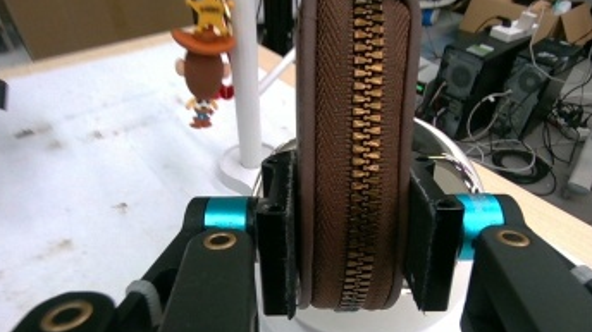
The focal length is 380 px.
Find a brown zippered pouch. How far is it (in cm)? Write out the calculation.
Position in the image: (355, 143)
Endpoints: (300, 151), (408, 155)
Span in pixels = √((408 - 300)² + (155 - 151)²) = 108 px
Actual span ≈ 2.7 cm
Depth = focal length × actual span / span in pixels = 380 × 2.7 / 108 = 9.5 cm
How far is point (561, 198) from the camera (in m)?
1.374
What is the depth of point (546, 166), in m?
1.470
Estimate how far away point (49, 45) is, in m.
1.656
